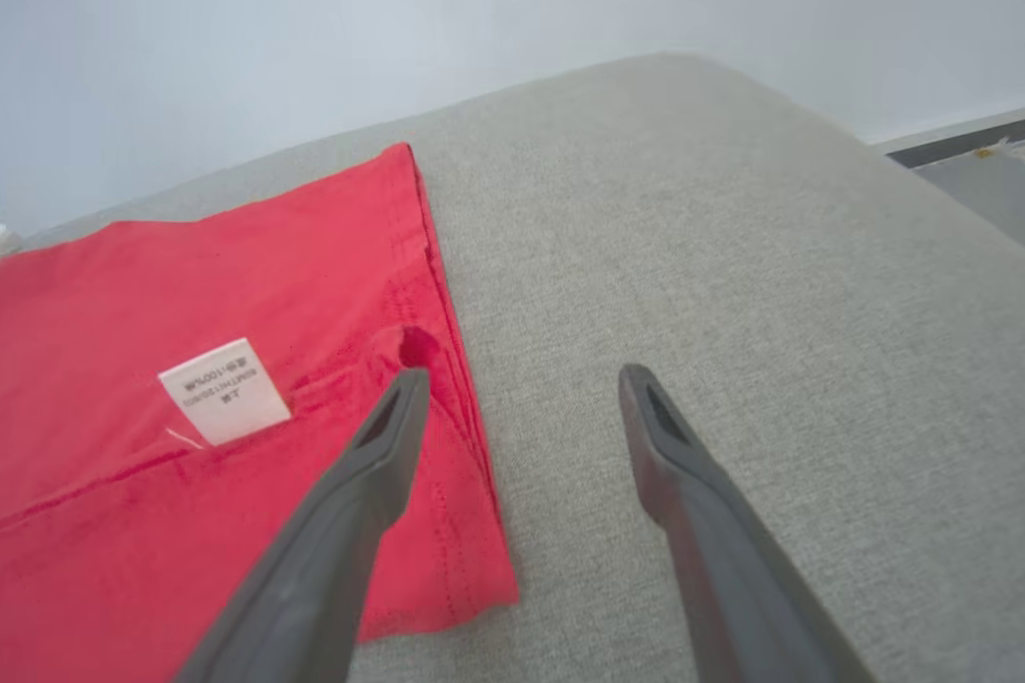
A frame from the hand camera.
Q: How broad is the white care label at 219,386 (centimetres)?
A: That'd be about 2.5 centimetres.
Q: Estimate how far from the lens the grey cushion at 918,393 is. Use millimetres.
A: That's 135 millimetres.
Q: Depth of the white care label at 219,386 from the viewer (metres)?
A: Depth: 0.136 metres.
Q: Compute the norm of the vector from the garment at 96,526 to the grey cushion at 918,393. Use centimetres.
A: I'd say 24.4 centimetres.
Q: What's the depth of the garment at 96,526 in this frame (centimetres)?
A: The garment at 96,526 sits about 13.9 centimetres away.
